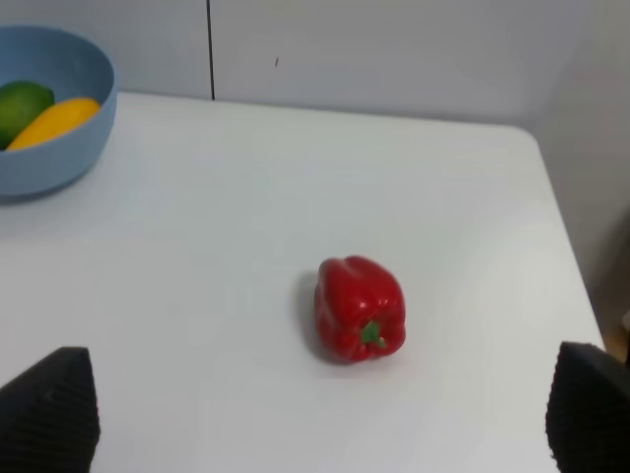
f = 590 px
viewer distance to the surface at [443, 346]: 51.5 cm
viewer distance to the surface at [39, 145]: 50.2 cm
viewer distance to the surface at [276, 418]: 46.1 cm
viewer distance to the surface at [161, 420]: 45.4 cm
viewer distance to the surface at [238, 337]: 50.6 cm
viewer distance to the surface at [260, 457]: 44.2 cm
